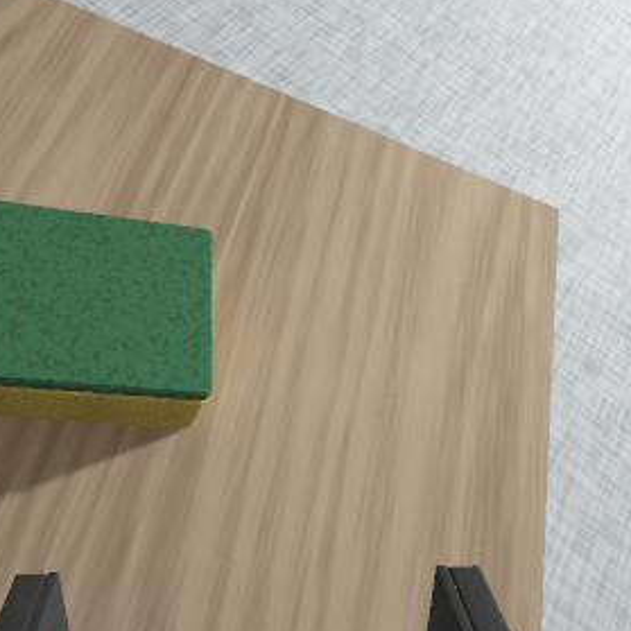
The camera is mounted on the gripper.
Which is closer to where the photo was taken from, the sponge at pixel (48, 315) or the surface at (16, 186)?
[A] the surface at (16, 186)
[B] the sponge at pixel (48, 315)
B

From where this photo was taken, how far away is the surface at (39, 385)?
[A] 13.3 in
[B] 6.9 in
B

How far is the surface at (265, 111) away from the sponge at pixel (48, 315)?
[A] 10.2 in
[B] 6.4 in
B

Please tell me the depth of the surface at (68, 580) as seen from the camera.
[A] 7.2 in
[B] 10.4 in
A

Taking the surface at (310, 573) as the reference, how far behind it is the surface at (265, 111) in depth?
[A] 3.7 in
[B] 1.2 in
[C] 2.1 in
A

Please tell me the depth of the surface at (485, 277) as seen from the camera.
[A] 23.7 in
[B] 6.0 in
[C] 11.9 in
C

